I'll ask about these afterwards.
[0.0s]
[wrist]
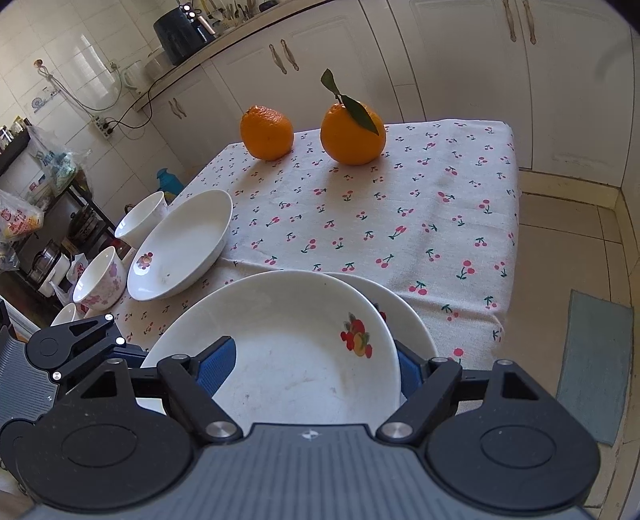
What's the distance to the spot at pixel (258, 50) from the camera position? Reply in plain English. It's about 0.927 meters away.
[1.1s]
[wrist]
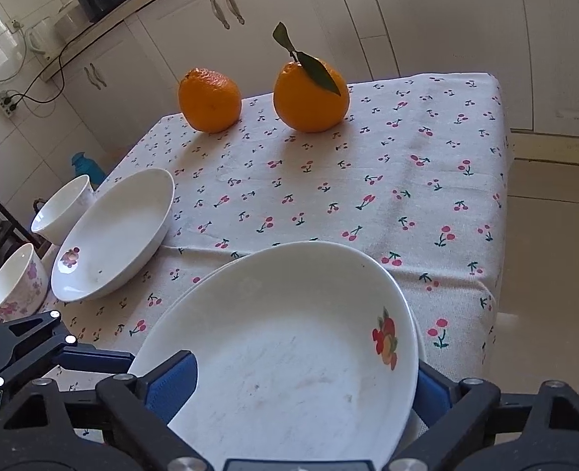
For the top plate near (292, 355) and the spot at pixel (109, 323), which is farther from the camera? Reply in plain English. The spot at pixel (109, 323) sits farther back.
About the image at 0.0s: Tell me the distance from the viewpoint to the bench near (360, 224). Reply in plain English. 0.286 meters, roughly.
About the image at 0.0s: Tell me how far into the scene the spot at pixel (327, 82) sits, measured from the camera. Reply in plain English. Estimated at 0.262 meters.
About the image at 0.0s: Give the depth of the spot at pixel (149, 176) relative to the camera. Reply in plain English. It's 1.748 meters away.
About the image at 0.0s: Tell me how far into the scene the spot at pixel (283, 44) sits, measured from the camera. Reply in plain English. Estimated at 0.864 meters.
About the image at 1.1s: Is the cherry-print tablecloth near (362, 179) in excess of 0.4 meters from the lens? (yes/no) no
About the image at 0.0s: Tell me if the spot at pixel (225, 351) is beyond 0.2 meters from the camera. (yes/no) no
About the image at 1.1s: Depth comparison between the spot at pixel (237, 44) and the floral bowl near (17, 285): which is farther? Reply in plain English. The spot at pixel (237, 44) is more distant.
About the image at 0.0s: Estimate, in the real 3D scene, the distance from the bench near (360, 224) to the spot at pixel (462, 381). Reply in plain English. They're about 0.221 meters apart.
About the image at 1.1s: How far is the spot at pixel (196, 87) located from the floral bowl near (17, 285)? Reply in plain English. Close to 0.331 meters.
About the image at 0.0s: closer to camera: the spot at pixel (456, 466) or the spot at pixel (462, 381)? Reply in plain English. That would be the spot at pixel (456, 466).
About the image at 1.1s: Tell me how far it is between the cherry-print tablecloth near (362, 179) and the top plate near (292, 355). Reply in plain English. roughly 0.194 meters
